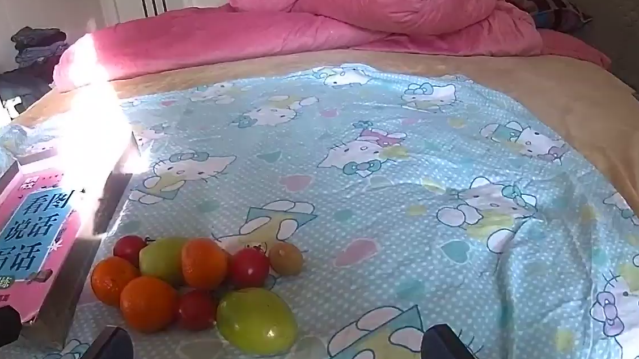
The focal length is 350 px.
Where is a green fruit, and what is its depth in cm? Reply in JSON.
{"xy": [255, 320], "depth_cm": 20.8}
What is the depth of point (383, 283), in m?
0.24
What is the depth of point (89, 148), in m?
0.43
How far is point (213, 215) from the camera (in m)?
0.33
